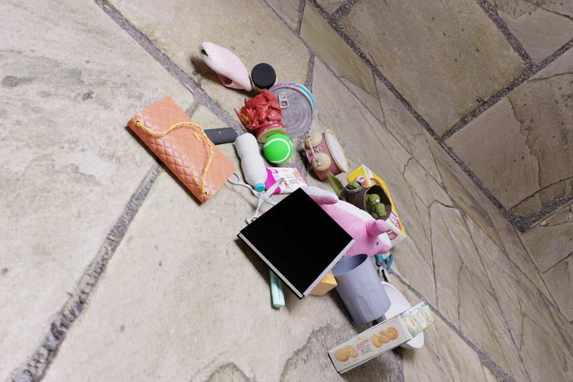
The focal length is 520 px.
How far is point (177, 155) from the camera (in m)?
0.83
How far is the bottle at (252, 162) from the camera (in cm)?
102.8
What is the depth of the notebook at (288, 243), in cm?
91.6
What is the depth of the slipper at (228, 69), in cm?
122.2
